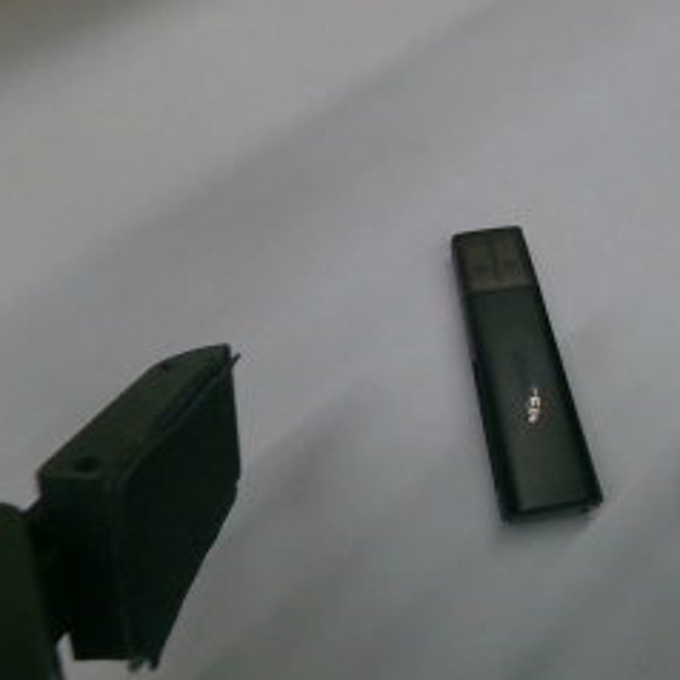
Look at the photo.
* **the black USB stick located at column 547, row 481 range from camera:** 112mm
